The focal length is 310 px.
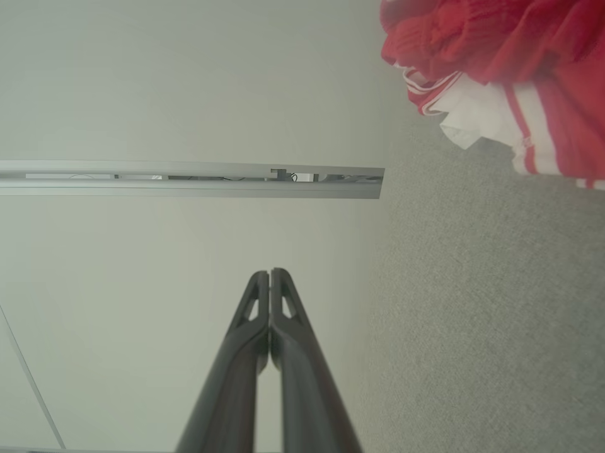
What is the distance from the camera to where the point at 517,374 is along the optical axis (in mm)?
199

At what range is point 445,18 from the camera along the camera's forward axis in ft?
0.634

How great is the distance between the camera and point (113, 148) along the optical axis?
25.68 inches

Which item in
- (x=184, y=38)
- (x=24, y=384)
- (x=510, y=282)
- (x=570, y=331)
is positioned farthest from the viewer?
(x=24, y=384)

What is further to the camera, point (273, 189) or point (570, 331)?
point (273, 189)

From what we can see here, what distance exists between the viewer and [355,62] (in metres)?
0.638

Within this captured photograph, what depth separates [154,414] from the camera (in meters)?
0.871

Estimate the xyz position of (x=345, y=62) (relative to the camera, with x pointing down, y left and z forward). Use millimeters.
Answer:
(-317, -81, 638)

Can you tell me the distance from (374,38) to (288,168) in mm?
291

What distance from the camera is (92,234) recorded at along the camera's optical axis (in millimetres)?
699

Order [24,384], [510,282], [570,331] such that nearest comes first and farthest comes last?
[570,331]
[510,282]
[24,384]

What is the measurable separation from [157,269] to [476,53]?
74.5cm

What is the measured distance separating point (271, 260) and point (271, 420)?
20.90 inches

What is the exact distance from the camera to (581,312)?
0.560 ft

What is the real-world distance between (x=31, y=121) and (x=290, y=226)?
616 millimetres

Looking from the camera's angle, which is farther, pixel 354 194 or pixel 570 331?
pixel 354 194

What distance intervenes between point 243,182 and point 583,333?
0.621 m

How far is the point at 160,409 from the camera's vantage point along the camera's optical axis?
866 mm

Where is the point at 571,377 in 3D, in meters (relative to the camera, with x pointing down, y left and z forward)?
(0.080, -0.142, 0.168)

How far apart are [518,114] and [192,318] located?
787 mm

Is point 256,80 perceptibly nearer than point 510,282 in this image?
No

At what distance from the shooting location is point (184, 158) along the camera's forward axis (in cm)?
67.2

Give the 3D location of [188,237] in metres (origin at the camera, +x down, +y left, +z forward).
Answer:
(0.026, 0.276, 0.724)
